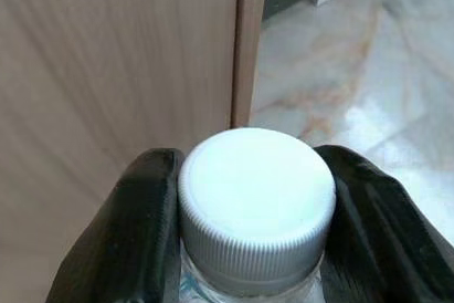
### I'd like to know the width of the white cap.
[A] 0.004 m
[B] 0.014 m
[C] 0.007 m
[D] 0.026 m
[D]

### Tell me the distance from the camera to the white cap.
[A] 0.231 m
[B] 0.080 m
[C] 0.136 m
[B]

